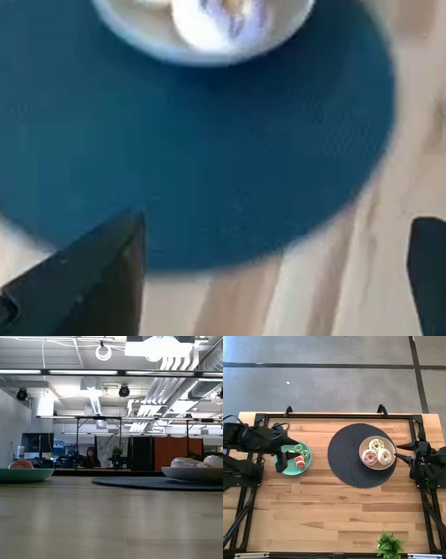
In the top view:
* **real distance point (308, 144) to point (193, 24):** 13.2cm
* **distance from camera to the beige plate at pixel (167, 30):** 53.2cm
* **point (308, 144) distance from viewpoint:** 51.0cm
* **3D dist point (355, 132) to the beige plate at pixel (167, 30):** 17.6cm
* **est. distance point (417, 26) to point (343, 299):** 27.8cm
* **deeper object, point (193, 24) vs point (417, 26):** Point (417, 26)
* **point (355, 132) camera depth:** 51.9cm
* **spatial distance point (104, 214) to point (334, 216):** 16.9cm
